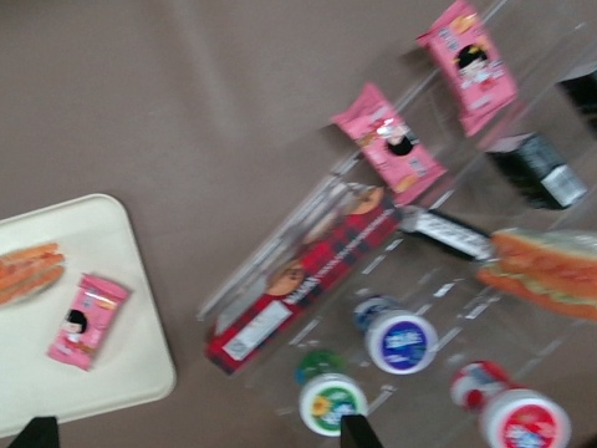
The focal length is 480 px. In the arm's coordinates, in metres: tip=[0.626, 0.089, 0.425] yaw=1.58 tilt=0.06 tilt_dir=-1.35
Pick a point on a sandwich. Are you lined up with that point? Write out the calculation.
Sandwich: pixel (570, 273)
Spot straight below the gripper: (249, 248)
Gap right in the image ≈ 0.240 m
Gap up in the image ≈ 0.009 m (measured in the arm's xy plane; from this camera angle, the point appears below the landing spot)
Image right, in the arm's axes = (cos(yaw), sin(yaw)) = (cos(1.58), sin(1.58)) = (-0.009, 1.000)
Image up, in the arm's axes = (-sin(yaw), cos(yaw)) = (-1.000, -0.009)
Move = gap right × image right + gap up × image up = 0.240 × (-0.009, 1.000) + 0.009 × (-1.000, -0.009) = (-0.011, 0.240) m
Goal = tip + move = (0.626, 0.089) + (-0.011, 0.240) = (0.615, 0.329) m
Length of the move = √((-0.011)² + 0.240²) = 0.240 m
Lined up (within 0.02 m)? 0.240 ≥ 0.02, so no
